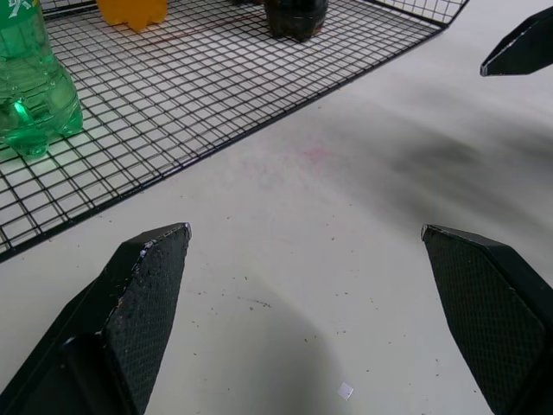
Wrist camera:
* **camera proximity the spot at pixel (98, 326) vs the spot at pixel (234, 367):** The spot at pixel (98, 326).
* **range to the spot at pixel (151, 164):** 19 cm.
* **depth to the spot at pixel (275, 219):** 17 cm.
